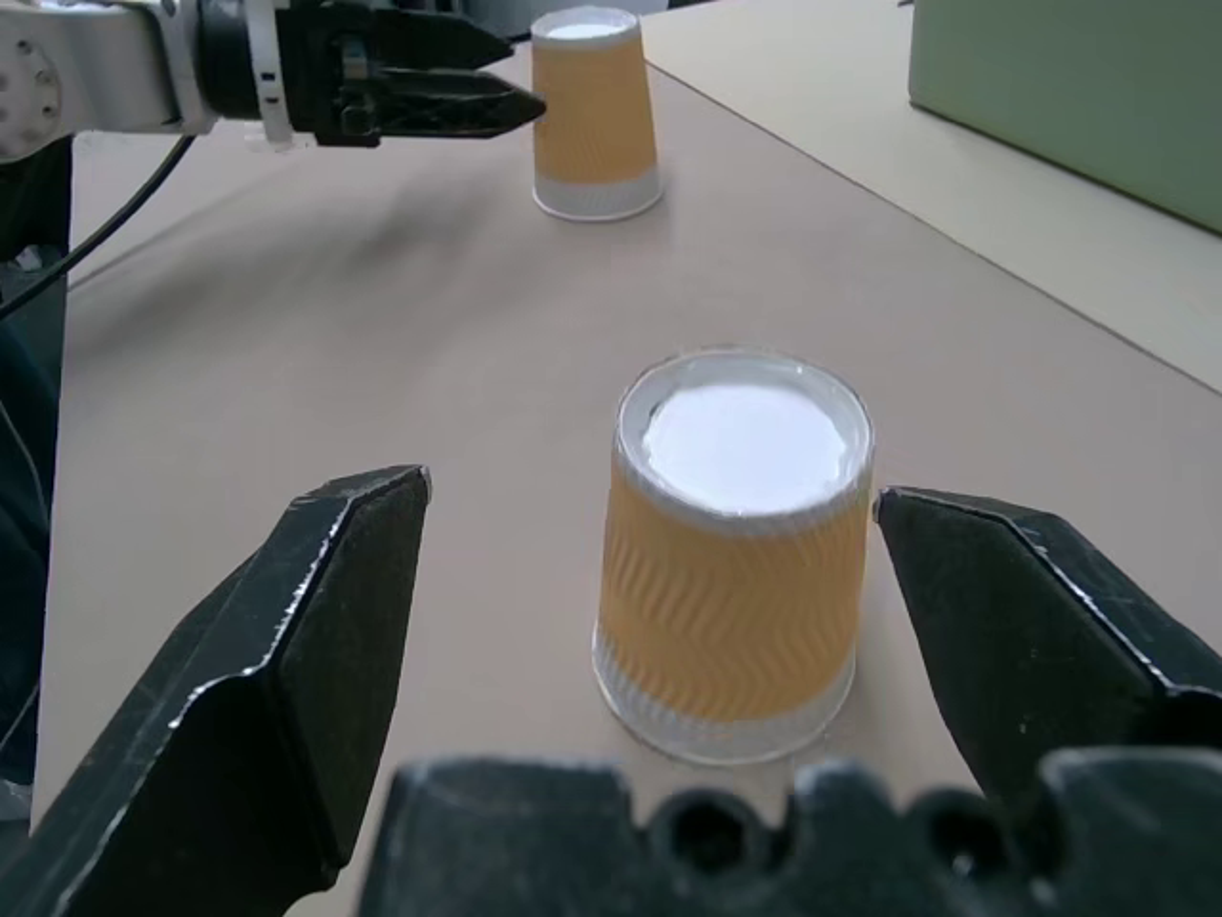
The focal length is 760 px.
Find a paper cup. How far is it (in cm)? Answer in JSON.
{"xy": [745, 449], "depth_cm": 15.6}
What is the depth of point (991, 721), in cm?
7.8
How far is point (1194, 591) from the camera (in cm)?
20.8
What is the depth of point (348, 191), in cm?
43.0
